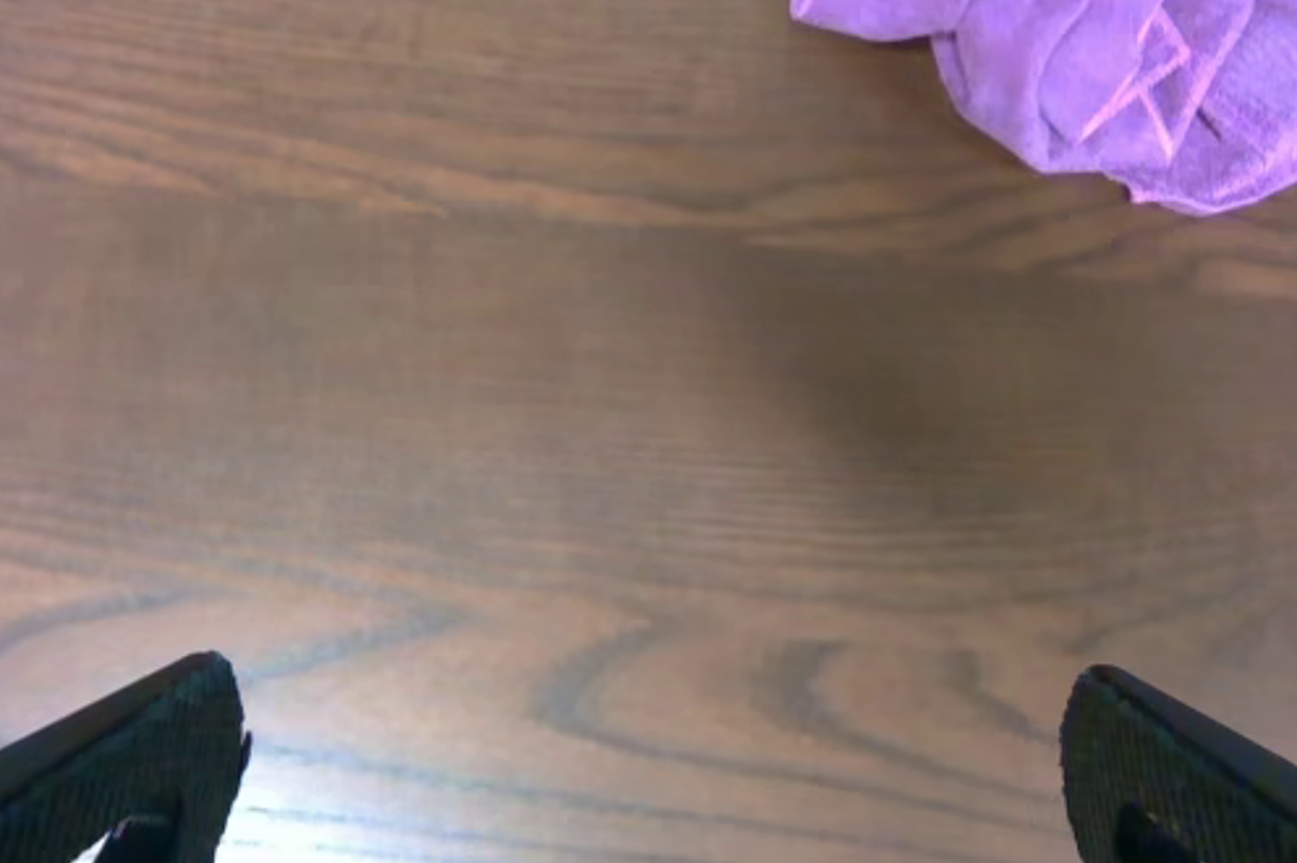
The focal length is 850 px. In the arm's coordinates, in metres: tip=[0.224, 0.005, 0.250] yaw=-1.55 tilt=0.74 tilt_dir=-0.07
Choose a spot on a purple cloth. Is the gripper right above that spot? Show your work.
Purple cloth: at (1188, 71)
Where the gripper would land: (596, 698)
Gap right in the image: about 0.274 m
Gap up in the image: about 0.282 m
Image right, in the arm's axes = (cos(yaw), sin(yaw)) = (cos(-1.55), sin(-1.55)) = (0.021, -1.000)
Image up, in the arm's axes = (-sin(yaw), cos(yaw)) = (1.000, 0.021)
Move = gap right * image right + gap up * image up = 0.274 * (0.021, -1.000) + 0.282 * (1.000, 0.021) = (0.288, -0.268) m
New position = tip + move = (0.224, 0.005) + (0.288, -0.268) = (0.512, -0.263) m
Length of the move = sqrt(0.288^2 + (-0.268)^2) = 0.393 m
Lined up (within 0.02 m)? 0.393 >= 0.02, so no
